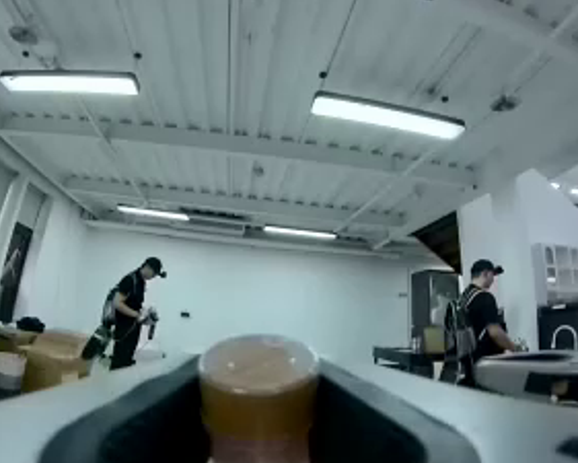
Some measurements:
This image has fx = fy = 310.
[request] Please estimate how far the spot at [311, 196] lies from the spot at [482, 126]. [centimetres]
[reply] 231.6 centimetres.
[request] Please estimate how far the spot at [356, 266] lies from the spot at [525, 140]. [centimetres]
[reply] 313.3 centimetres.
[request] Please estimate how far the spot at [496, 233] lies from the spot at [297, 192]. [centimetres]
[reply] 246.7 centimetres.
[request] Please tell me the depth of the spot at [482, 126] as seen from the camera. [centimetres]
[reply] 257.9 centimetres.
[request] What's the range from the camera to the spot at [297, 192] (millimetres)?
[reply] 4201 millimetres.
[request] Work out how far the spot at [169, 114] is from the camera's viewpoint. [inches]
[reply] 101.9 inches.
